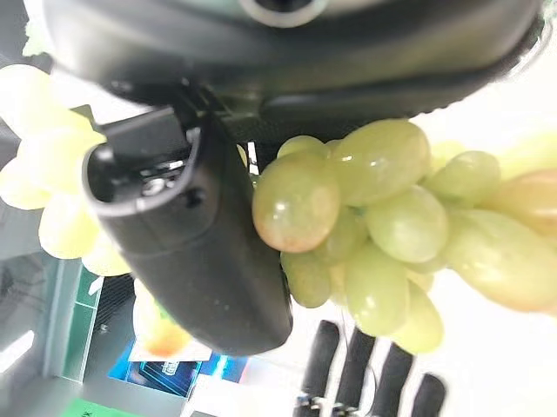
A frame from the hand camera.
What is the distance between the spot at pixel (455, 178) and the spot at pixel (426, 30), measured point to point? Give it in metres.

Around 0.05 m, point to point.

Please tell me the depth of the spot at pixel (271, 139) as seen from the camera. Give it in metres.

Depth: 0.08 m.

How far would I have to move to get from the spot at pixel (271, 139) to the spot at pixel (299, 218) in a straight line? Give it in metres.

Estimated: 0.03 m.

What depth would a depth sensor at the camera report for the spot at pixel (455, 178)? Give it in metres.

It's 0.08 m away.

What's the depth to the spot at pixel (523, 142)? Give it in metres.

Depth: 0.08 m.

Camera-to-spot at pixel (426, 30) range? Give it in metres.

0.04 m.

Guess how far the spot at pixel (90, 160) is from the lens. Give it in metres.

I'd say 0.06 m.

